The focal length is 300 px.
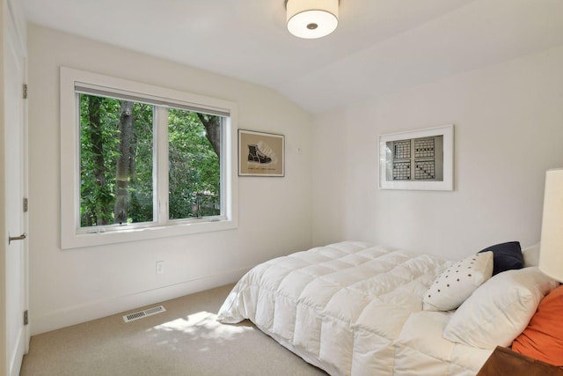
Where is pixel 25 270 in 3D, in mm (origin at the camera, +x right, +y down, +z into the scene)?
(-1849, 598, 2152)

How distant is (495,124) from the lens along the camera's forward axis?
8.81 ft

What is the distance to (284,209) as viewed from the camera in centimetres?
405

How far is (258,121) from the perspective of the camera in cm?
377

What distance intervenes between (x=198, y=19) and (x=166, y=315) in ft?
8.27

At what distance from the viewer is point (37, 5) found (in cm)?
211

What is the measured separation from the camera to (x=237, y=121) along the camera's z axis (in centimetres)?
356

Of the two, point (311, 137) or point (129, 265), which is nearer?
point (129, 265)

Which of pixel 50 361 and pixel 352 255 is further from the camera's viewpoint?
pixel 352 255

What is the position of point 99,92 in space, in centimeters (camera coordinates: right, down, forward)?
(-161, -84, 264)

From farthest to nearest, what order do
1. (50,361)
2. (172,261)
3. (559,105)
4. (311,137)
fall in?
(311,137)
(172,261)
(559,105)
(50,361)

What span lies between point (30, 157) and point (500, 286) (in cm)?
318

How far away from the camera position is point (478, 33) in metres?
2.36

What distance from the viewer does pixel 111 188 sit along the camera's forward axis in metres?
2.81

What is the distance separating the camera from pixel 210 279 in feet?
10.9

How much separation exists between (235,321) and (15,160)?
1.93 metres

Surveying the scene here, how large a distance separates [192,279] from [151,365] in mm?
1248

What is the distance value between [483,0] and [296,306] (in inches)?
97.5

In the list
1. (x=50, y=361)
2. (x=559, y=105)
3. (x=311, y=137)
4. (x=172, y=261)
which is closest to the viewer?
(x=50, y=361)

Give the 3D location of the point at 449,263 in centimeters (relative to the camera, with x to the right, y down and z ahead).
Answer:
(146, 66, 258)

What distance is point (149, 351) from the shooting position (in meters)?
2.12

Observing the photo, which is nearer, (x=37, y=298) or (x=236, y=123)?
(x=37, y=298)

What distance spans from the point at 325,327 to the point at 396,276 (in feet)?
2.40
